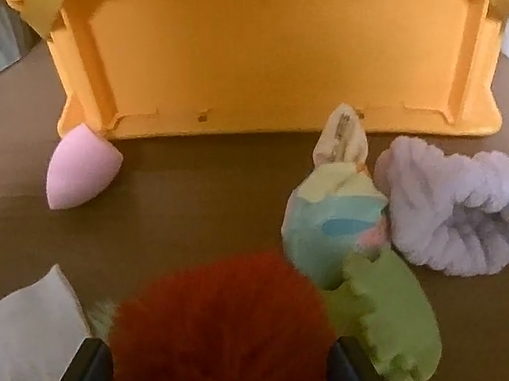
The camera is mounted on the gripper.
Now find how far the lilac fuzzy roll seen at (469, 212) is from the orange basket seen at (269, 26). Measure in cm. 13.3
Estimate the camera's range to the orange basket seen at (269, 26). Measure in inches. 8.1
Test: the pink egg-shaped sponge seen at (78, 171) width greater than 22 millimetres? yes
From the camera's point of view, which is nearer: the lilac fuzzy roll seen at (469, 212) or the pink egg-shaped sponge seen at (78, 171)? lilac fuzzy roll
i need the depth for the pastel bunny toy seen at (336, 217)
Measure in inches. 6.6
